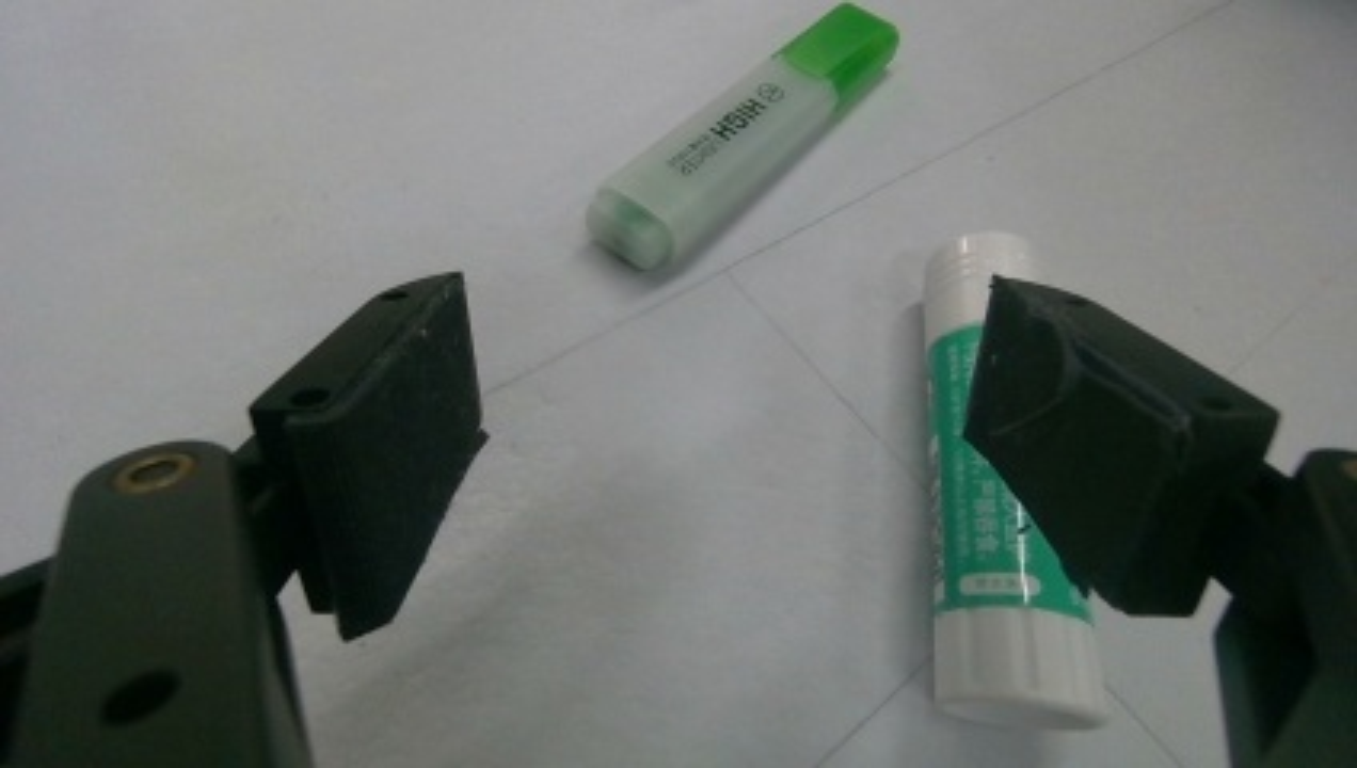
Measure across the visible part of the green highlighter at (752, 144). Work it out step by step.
True size ≈ 2.5 cm
Opposite edges: (716, 100), (777, 174)
Apparent size = √((777 − 716)² + (174 − 100)²) = 96 px
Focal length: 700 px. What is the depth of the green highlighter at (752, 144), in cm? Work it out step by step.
Depth = focal length × true size / apparent size = 700 × 2.5 / 96 = 18.2 cm
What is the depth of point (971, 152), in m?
0.20
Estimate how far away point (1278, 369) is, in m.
0.17
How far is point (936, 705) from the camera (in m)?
0.12
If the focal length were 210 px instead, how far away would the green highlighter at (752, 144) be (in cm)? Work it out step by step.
Depth = focal length × true size / apparent size = 210 × 2.5 / 96 = 5.5 cm
